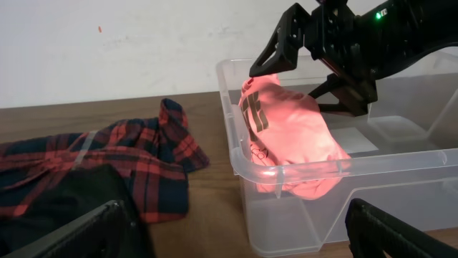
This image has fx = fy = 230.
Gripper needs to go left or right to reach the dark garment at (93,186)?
Left.

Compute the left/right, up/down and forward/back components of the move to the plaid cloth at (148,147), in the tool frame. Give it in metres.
Left by 0.119 m / down by 0.098 m / forward by 0.218 m.

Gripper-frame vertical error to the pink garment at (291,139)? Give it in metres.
Down by 0.045 m.

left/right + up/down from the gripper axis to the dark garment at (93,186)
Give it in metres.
Left by 0.150 m / down by 0.095 m.

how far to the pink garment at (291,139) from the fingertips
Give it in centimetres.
16.5 cm.

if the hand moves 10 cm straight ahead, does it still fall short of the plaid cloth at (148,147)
Yes.

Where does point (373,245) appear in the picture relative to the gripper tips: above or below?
Below.

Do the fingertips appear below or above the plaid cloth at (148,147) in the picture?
Below.

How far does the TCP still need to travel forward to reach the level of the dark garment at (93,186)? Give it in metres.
0.128 m.

